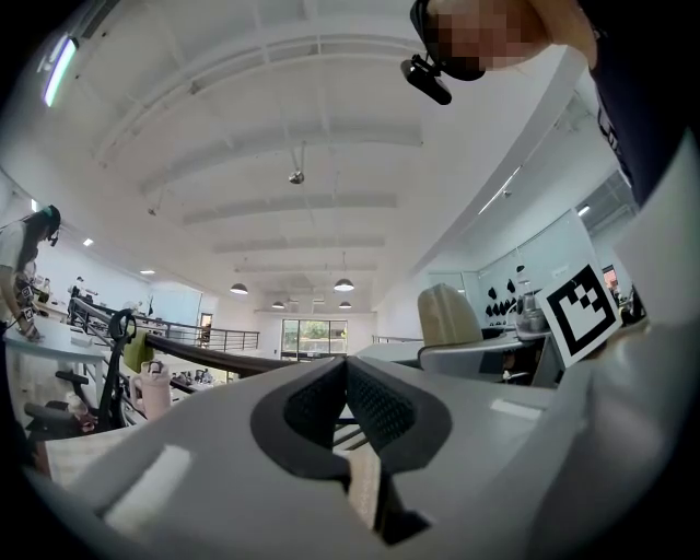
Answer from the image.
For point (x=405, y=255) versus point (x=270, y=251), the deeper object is point (x=270, y=251).
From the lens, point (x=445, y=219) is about 1.68 m away.
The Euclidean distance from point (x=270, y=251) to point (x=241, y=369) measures 4.71 m.
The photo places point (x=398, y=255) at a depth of 3.61 m.
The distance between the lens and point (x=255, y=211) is 3.32 m.
